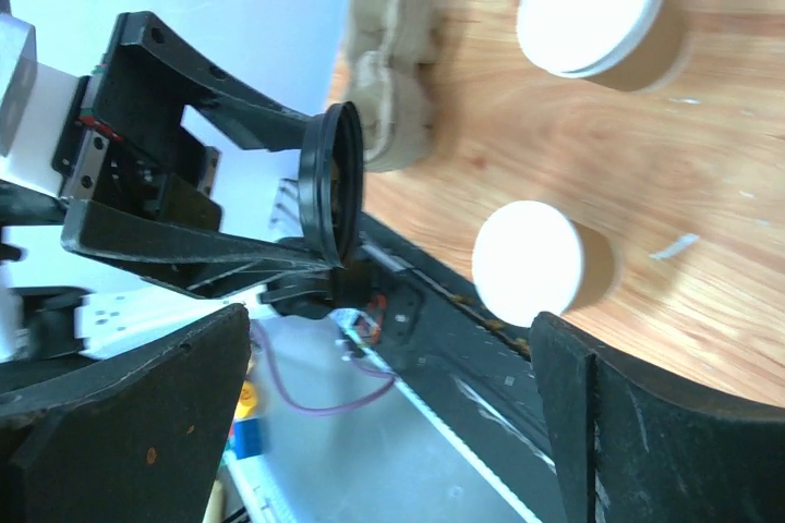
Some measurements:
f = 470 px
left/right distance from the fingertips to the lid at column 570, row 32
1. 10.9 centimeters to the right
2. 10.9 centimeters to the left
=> 1. 10.9 centimeters to the right
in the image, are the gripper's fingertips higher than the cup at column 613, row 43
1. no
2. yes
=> 1. no
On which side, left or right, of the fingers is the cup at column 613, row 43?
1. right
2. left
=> 1. right
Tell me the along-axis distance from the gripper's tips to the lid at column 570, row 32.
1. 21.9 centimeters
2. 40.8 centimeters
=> 1. 21.9 centimeters
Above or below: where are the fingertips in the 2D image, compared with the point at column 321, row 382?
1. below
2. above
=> 2. above
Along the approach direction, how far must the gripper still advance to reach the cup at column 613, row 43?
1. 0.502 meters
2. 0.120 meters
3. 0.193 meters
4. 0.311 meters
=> 3. 0.193 meters
